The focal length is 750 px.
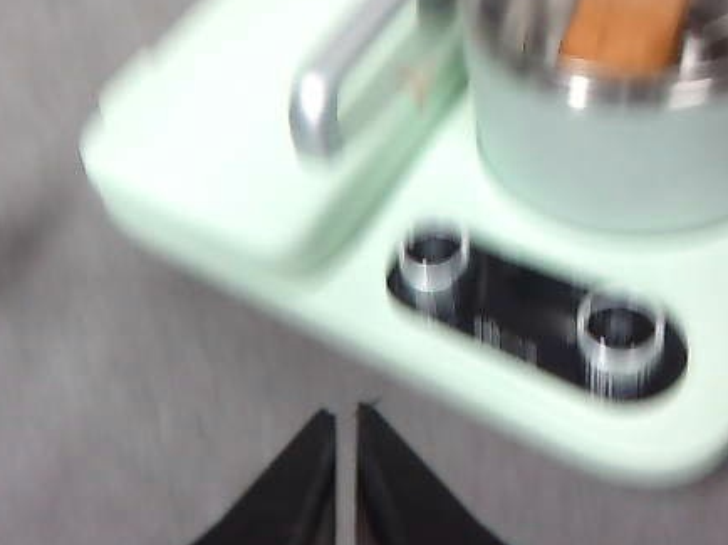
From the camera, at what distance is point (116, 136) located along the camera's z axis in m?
0.411

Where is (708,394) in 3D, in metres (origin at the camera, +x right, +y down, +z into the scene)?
(0.130, 0.046, 0.292)

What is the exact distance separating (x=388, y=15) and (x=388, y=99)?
40mm

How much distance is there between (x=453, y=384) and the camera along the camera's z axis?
322 millimetres

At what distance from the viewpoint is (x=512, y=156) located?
334 mm

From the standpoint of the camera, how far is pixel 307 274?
35.9 cm

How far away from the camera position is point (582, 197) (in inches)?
12.66

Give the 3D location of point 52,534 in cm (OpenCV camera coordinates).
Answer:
(-15.7, 13.2, 38.3)

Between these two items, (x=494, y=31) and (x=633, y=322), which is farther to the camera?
(x=494, y=31)

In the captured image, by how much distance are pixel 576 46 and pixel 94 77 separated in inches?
16.68

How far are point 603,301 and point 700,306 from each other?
0.139ft

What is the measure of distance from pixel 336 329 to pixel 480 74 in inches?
5.14

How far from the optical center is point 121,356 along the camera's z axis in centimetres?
43.7

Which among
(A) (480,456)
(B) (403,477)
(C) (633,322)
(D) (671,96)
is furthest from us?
(A) (480,456)

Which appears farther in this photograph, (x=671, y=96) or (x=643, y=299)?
(x=643, y=299)

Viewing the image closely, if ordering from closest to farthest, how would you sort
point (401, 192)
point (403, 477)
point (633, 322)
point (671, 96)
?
point (403, 477)
point (671, 96)
point (633, 322)
point (401, 192)

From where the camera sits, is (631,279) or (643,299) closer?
(643,299)

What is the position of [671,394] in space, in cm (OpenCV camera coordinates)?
(11.7, 4.7, 29.5)

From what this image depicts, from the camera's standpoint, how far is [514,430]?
0.322 meters

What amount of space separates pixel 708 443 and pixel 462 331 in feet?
0.336

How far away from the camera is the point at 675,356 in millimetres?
301

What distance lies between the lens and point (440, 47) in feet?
1.280

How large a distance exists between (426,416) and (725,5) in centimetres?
23.6
